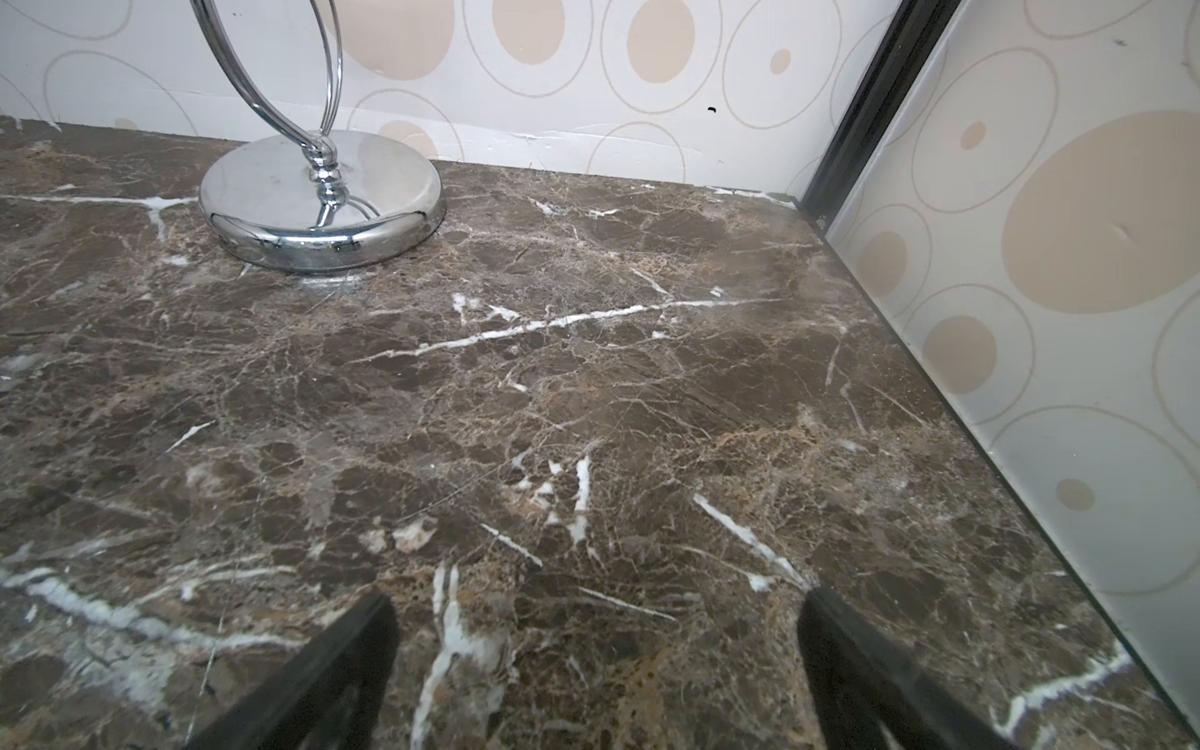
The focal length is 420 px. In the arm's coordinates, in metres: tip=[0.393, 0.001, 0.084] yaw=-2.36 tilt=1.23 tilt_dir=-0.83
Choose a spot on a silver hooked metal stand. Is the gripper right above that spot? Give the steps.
Silver hooked metal stand: at (331, 204)
Where the gripper would land: (574, 681)
Error right in the picture ~ -0.168 m
Error up in the picture ~ 0.226 m
Picture right, in the arm's axes = (cos(yaw), sin(yaw)) = (cos(-2.36), sin(-2.36)) = (-0.710, -0.704)
Picture up, in the arm's axes = (-sin(yaw), cos(yaw)) = (0.704, -0.710)
Move = error right * picture right + error up * picture up = -0.168 * (-0.710, -0.704) + 0.226 * (0.704, -0.710) = (0.278, -0.042) m
Goal = tip + move = (0.393, 0.001) + (0.278, -0.042) = (0.671, -0.041) m
Length of the move = sqrt(0.278**2 + (-0.042)**2) = 0.281 m
Lined up (within 0.02 m)? 0.281 >= 0.02, so no
